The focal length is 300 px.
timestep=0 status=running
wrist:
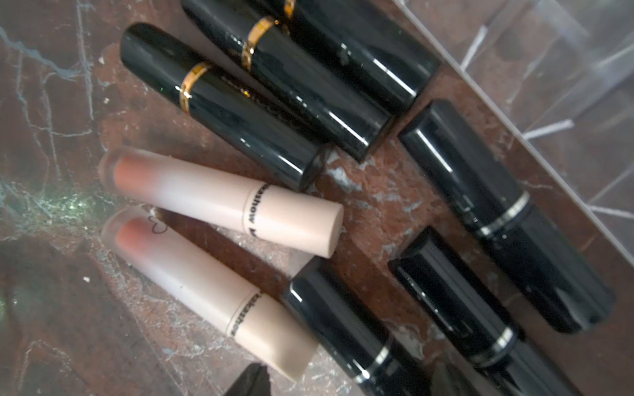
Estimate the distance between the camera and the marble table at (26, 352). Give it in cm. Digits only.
16.6
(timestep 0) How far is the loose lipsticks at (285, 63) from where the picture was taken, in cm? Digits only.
9.5
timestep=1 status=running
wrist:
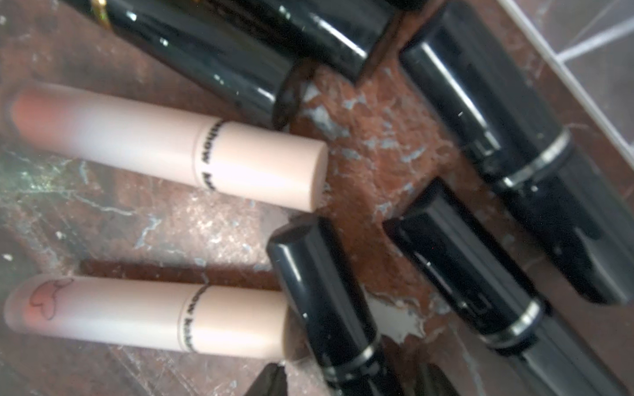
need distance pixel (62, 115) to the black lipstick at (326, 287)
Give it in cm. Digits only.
8.4
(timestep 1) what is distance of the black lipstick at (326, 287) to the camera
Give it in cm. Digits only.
7.7
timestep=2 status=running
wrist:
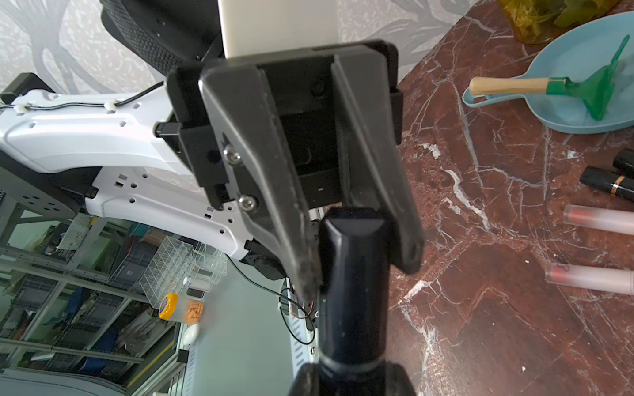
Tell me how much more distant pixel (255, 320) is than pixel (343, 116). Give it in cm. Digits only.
51.2
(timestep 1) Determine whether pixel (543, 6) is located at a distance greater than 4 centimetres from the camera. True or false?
True
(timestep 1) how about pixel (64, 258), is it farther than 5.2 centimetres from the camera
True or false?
True
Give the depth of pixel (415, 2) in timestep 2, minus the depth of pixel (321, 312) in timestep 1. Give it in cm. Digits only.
52.0
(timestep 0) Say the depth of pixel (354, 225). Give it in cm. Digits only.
11.2
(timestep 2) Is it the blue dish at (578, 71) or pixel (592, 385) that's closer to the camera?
pixel (592, 385)
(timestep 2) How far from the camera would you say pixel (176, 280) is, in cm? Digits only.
83.9
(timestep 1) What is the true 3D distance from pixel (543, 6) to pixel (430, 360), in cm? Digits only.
9.9
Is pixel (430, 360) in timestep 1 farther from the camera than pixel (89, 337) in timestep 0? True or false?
False
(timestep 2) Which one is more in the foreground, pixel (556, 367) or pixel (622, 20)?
pixel (556, 367)
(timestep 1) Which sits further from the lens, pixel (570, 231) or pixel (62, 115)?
pixel (62, 115)
